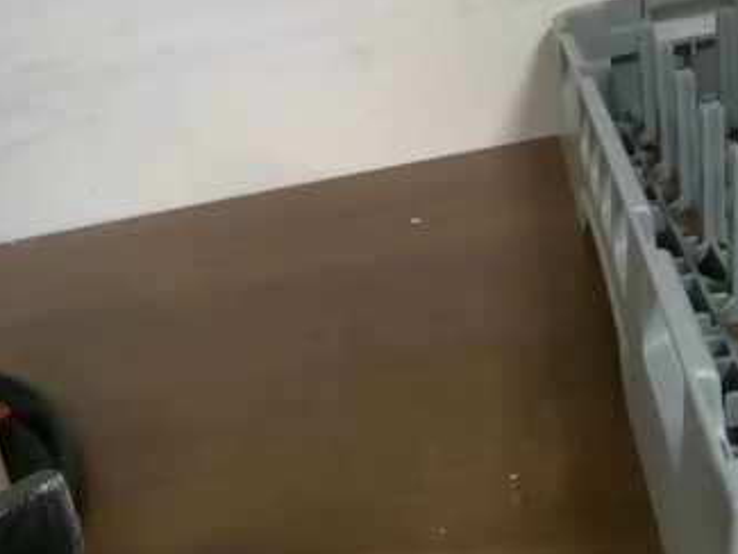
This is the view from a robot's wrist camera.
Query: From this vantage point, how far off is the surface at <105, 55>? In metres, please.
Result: 0.597 metres.
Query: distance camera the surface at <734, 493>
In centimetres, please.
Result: 17.0 centimetres.
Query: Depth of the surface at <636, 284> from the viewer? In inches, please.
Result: 10.5 inches.
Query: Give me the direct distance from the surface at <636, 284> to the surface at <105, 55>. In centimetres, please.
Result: 48.7 centimetres.
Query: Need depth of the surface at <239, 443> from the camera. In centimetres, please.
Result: 37.9 centimetres.
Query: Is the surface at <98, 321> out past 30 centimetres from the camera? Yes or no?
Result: Yes.
